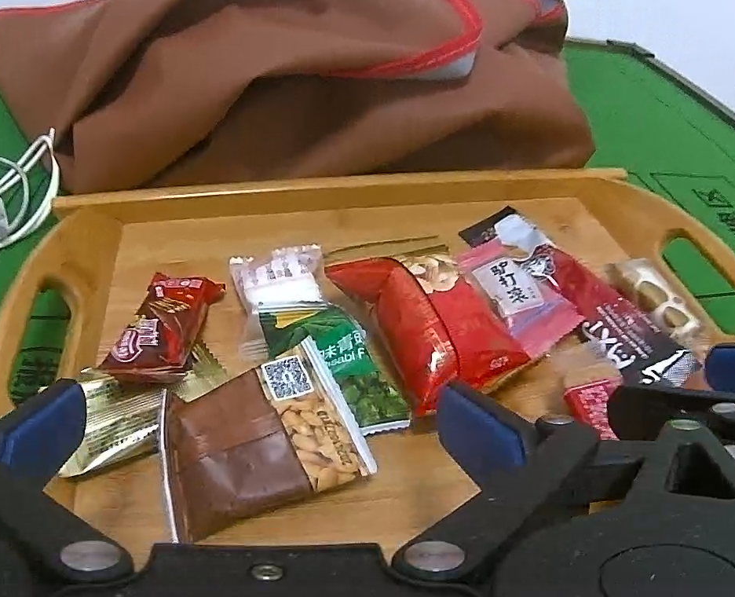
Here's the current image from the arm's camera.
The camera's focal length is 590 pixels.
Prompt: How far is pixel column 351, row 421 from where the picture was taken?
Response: about 20.6 centimetres

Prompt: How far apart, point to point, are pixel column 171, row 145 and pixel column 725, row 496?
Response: about 30.7 centimetres

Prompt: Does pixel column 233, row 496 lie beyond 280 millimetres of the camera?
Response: no

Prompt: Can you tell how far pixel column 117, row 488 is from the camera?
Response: about 19.3 centimetres

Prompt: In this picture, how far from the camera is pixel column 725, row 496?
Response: about 7.7 centimetres

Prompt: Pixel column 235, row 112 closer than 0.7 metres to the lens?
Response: yes

